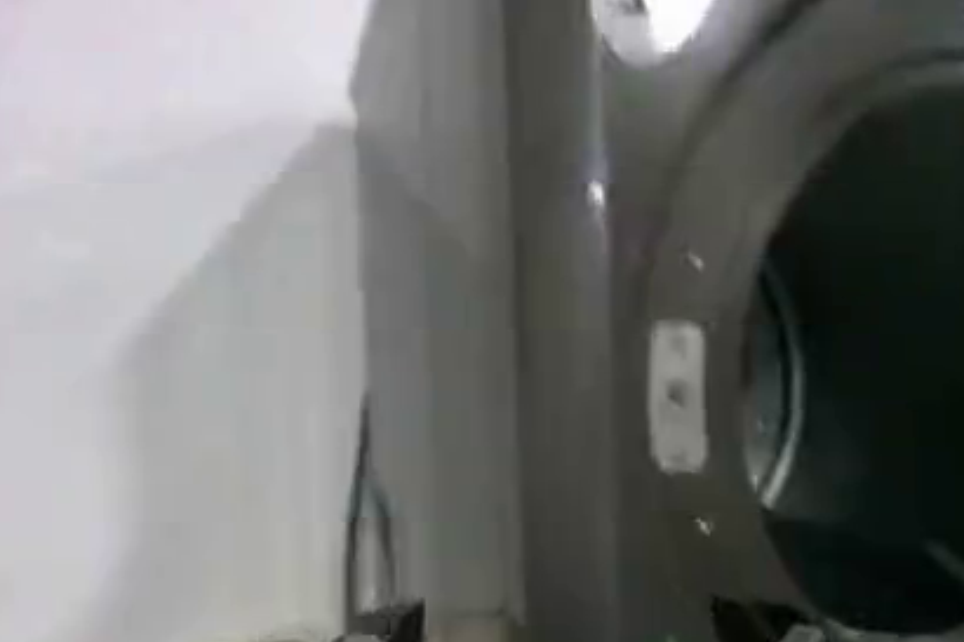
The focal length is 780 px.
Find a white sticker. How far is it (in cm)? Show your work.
Position in the image: (678, 408)
Endpoints: (678, 321), (678, 471)
Size in pixels = 471 − 321 = 150 px
Actual size ≈ 8.7 cm
Distance from the camera = focal length × actual size ÷ size in pixels = 780 × 8.7 ÷ 150 = 45.2 cm
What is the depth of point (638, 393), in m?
0.441
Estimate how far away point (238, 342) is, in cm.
104.5
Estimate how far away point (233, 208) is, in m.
1.048
